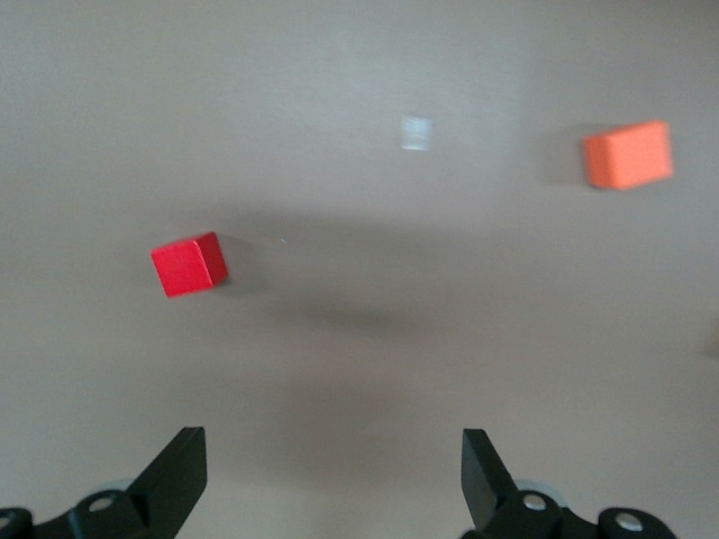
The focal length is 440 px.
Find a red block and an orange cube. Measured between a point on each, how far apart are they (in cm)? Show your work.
Red block: pixel (188, 264), depth ≈ 41.4 cm
Orange cube: pixel (627, 157), depth ≈ 38.4 cm
Offset in the image plane ≈ 41.3 cm
Depth offset = 41.4 - 38.4 = 3.0 cm
Straight-line distance = √(offset in the image plane² + depth offset²) = √(41.3² + 3.0²) = 41.4 cm
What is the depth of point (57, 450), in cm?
52.7
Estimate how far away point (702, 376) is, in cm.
49.7
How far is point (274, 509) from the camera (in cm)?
55.0
